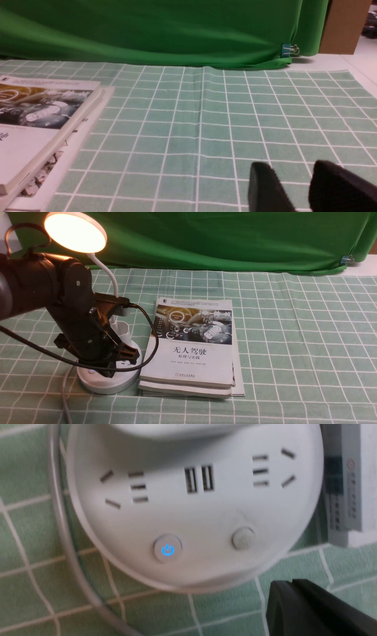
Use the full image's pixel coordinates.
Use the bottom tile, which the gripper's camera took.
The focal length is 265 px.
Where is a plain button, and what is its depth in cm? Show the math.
Pixel: (243, 538)
Endpoints: (231, 540), (255, 536)
Apparent size = sqrt((255 - 231)**2 + (540 - 536)**2) = 24 px
Actual size ~ 1.3 cm
Depth = focal length * actual size / apparent size = 265 * 1.3 / 24 = 14.4 cm
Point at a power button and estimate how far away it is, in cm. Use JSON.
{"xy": [167, 550], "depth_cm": 14.3}
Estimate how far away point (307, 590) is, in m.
0.10
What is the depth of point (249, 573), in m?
0.16
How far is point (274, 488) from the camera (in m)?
0.14
